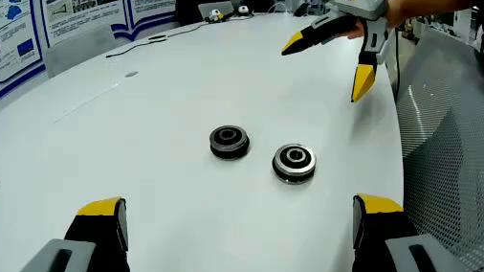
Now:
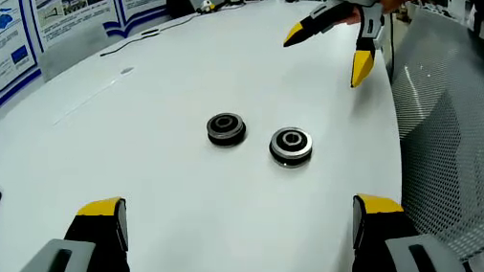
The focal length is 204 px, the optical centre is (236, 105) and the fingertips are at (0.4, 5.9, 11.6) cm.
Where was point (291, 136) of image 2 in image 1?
[295, 153]
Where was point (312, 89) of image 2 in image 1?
[315, 105]
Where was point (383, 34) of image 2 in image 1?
[386, 48]
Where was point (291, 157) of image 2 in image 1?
[294, 174]
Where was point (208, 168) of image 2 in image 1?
[209, 178]
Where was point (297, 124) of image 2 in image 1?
[301, 140]
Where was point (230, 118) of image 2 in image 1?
[233, 131]
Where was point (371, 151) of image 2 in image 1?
[372, 169]
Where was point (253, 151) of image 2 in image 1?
[255, 166]
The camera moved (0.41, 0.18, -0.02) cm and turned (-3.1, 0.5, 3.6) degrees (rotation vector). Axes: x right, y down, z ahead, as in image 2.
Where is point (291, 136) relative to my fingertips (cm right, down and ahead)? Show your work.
Same point in image 1: (295, 153)
Lens distortion: small
With the camera's turn undone = (295, 153) rotated by (3.1, -0.5, -3.6) degrees = (295, 138)
Shift in x = 295 − 291 = 4 px, too small to triangulate
Depth ≈ 19.7 cm
Right of the camera ≈ 5.5 cm
Down from the camera ≈ 3.1 cm
From the fingertips = (right, down, depth) − fingertips = (5.5, 3.1, 19.7) − (0.4, 5.9, 11.6) = (5.1, -2.8, 8.1) cm
If I closed now, would that point be between the fingertips? no
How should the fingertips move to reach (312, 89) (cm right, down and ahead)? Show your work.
Same point in image 1: (315, 105)
Lens distortion: small
With the camera's turn undone = (315, 105) rotated by (3.1, -0.5, -3.6) degrees = (313, 89)
Shift in x = 313 − 312 = 1 px, too small to triangulate
Depth ≈ 29.8 cm
Right of the camera ≈ 11.6 cm
Down from the camera ≈ -2.5 cm
From the fingertips = (right, down, depth) − fingertips = (11.6, -2.5, 29.8) − (0.4, 5.9, 11.6) = (11.2, -8.4, 18.2) cm
If I closed now, would that point be between the fingertips? no
